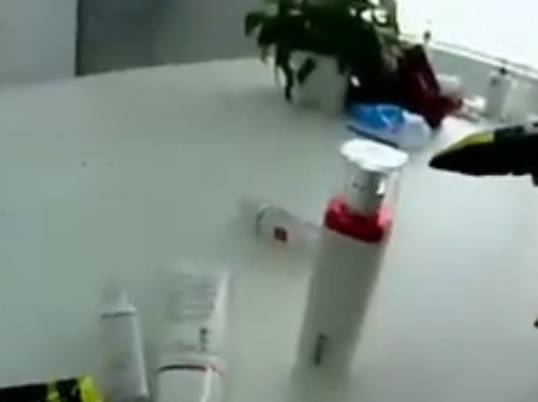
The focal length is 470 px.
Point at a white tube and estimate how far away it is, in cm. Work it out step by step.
Position in the image: (196, 303)
Endpoints: (165, 337), (225, 341)
Apparent span = √((225 − 165)² + (341 − 337)²) = 60 px
Real span ≈ 4.1 cm
Depth = focal length × real span / apparent span = 470 × 4.1 / 60 = 32.1 cm
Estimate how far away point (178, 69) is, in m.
1.36
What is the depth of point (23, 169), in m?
0.59
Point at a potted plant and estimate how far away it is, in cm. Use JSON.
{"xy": [330, 41], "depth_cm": 95.9}
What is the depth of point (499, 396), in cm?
32.0
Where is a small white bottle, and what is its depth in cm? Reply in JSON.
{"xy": [123, 352], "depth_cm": 29.4}
